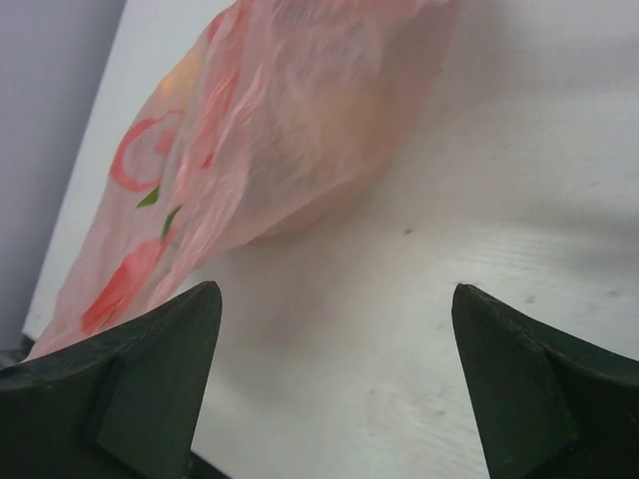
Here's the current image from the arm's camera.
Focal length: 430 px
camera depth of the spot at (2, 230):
62.2 centimetres
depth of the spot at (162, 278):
25.8 centimetres
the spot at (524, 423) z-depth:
8.9 centimetres
